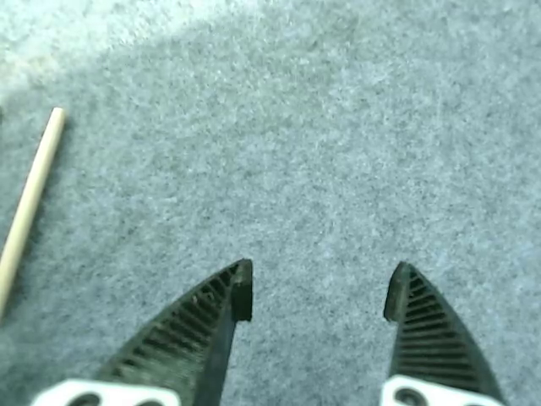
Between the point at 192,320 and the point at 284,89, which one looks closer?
the point at 192,320

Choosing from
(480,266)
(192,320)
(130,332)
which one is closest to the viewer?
(192,320)

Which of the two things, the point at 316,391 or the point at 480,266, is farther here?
the point at 480,266

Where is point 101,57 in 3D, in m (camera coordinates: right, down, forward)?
(-0.072, -0.058, 0.154)

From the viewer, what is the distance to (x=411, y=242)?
157mm

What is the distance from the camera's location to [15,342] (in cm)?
12.7

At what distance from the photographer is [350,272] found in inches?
5.91

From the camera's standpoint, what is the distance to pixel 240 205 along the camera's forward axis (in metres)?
0.149

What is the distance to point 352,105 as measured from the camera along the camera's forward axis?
168 millimetres

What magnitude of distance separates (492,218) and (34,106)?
19.2 cm

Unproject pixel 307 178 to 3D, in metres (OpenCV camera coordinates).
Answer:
(0.011, -0.010, 0.157)

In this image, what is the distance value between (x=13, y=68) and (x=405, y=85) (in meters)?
0.163

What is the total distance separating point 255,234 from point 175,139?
0.161 feet

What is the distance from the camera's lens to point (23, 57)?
149mm

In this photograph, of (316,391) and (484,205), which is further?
(484,205)

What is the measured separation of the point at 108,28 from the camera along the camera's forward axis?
0.158 metres

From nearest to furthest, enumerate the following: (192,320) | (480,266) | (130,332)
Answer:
(192,320), (130,332), (480,266)

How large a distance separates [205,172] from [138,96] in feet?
0.135

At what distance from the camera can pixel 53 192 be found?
0.458ft

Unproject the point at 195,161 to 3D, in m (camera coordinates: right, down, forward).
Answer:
(-0.033, -0.016, 0.150)

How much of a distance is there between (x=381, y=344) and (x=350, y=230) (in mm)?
45

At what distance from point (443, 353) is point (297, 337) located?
0.210ft

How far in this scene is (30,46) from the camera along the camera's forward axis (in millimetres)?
151
